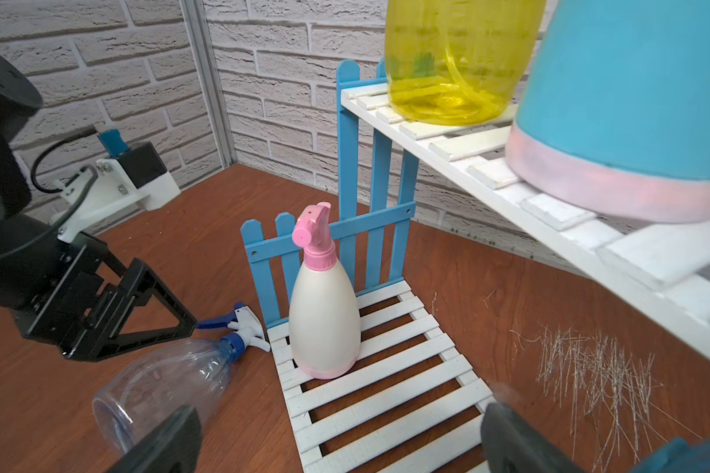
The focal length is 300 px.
[request] To point the jaws dead-on at the yellow bottle at pixel 460,38, how much should they move horizontally and vertically in the end effector's frame? (in inches)
[reply] right by 2.4 and up by 4.4
[request] Please say distance from gripper finger tip until the cream-white bottle at pixel 324,333. (in inches)
[reply] 8.8
[request] How far in front of the tool tip does the yellow bottle at pixel 460,38 sit along the gripper's axis, ignoring sideways offset? (in inches)
[reply] 5.1
